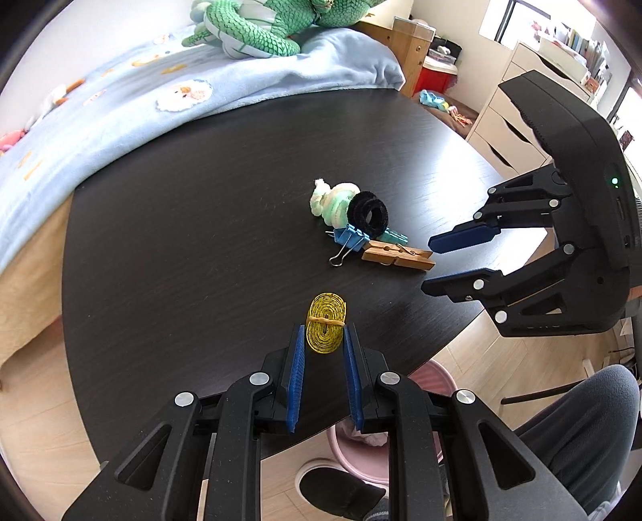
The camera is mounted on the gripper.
- closest to cam between the surface at column 293, row 409 and the surface at column 449, row 160?
A) the surface at column 449, row 160 B) the surface at column 293, row 409
- B) the surface at column 293, row 409
- Quick one: the surface at column 445, row 331 or the surface at column 285, row 166, which is farther out from the camera?
A) the surface at column 285, row 166 B) the surface at column 445, row 331
- A) the surface at column 285, row 166
- Tell me how far into the scene the surface at column 204, row 150 sits, measured from the camera.
A) 12.9 cm B) 23.9 cm
- B) 23.9 cm
- Given 10 cm, is the surface at column 375, row 174 nearer the camera than that?
A) No B) Yes
- A) No
- I want to know how far the surface at column 145, row 168 is from the camera.
A) 22.1 cm B) 67.8 cm C) 118.7 cm D) 38.7 cm
- A) 22.1 cm
- How far off is the surface at column 445, row 331 from the surface at column 145, row 168?
A) 19.2 cm B) 35.9 cm
- B) 35.9 cm
